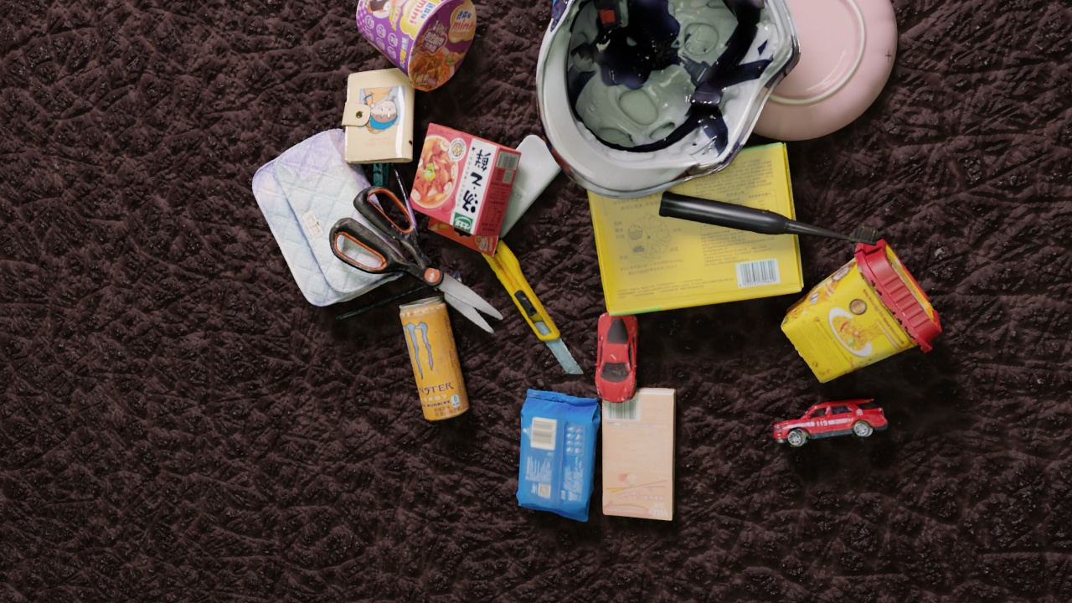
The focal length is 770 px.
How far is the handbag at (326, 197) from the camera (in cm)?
93.9
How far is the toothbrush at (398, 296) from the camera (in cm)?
96.8
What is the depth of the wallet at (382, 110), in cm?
90.8
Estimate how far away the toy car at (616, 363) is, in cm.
89.2
